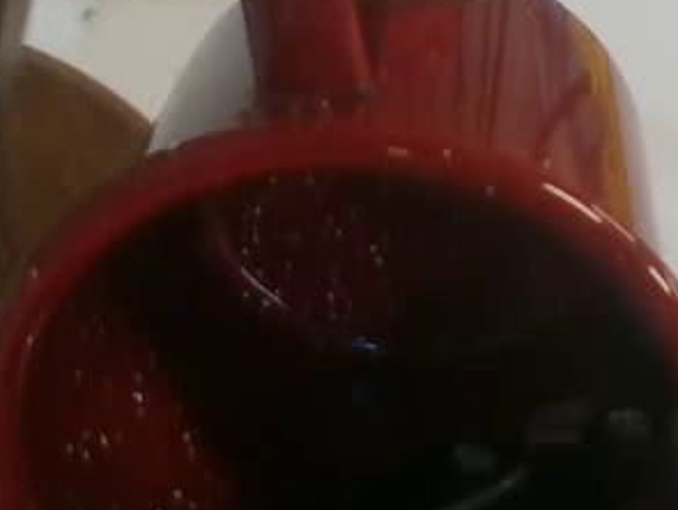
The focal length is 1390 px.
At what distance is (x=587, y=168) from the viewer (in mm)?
155

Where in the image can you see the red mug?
(538, 95)

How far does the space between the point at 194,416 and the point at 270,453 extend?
13mm

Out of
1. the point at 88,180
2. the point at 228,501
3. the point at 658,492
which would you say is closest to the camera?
the point at 658,492

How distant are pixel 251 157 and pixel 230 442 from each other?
7.2cm

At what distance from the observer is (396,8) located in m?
0.176

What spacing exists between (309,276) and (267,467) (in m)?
0.030

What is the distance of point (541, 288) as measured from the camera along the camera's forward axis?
0.690 feet

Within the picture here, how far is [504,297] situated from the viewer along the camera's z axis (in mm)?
213

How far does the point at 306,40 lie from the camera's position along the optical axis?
15.2 centimetres

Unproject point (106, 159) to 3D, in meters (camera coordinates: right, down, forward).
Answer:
(-0.053, -0.022, 0.322)

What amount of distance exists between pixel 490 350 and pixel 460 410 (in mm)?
10

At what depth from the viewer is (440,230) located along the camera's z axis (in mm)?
210

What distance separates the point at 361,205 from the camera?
0.691 feet

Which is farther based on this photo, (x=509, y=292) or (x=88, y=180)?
(x=88, y=180)

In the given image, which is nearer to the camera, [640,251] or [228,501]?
[640,251]

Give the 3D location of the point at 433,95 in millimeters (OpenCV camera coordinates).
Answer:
(11, -18, 156)

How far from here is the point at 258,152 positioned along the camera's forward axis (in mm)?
148
